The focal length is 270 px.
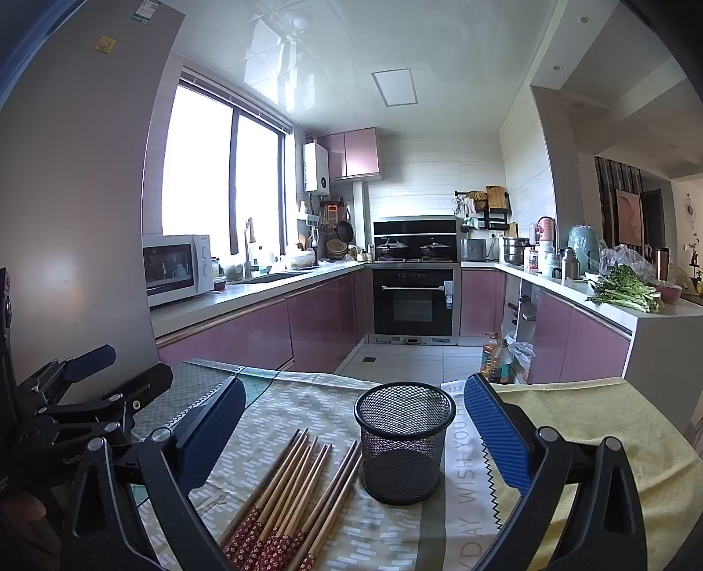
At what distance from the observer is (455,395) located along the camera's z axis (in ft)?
1.295

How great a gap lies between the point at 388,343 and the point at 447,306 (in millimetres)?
695

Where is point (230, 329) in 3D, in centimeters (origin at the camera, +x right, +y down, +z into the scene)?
(-44.9, 9.7, 92.5)

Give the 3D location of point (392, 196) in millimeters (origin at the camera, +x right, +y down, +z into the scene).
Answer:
(458, -1201, 2871)

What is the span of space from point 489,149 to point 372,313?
91.94 inches

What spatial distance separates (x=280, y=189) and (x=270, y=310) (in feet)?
5.491

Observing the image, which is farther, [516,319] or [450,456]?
[516,319]

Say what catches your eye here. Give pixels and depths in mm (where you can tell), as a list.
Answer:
- black oven (413, 303): 2520 mm
- chopsticks (290, 496): 223 mm
- black mesh cup (404, 444)
- white microwave (176, 268): 878 mm

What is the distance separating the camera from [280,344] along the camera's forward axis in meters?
1.259

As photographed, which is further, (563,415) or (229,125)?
(229,125)

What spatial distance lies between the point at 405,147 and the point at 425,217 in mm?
890

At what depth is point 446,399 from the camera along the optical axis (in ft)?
0.753

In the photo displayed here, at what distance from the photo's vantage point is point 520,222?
220.8 cm

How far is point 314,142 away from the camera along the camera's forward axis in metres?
2.394

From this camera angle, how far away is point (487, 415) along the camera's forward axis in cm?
8.3

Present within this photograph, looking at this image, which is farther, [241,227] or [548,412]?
[241,227]

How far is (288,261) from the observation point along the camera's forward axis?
7.408 feet

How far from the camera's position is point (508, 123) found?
6.344 ft
